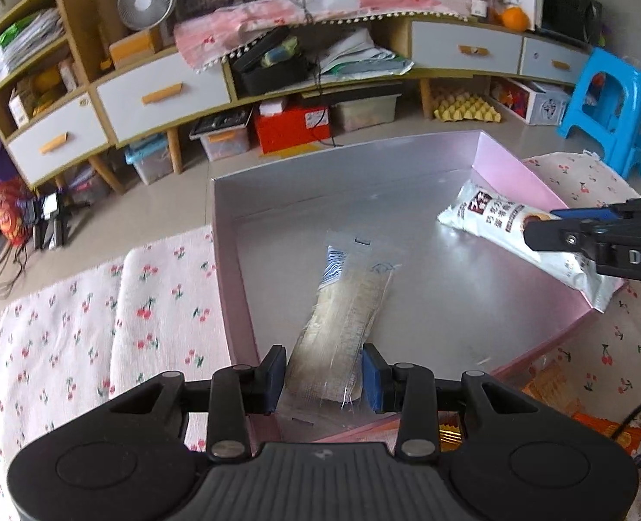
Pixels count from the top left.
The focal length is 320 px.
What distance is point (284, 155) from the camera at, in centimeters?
94.4cm.

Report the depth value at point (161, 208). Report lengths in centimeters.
86.0cm.

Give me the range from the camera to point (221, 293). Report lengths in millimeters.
160mm.

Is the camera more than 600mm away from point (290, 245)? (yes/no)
No.

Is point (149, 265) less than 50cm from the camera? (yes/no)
Yes.

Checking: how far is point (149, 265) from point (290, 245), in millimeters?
122mm.

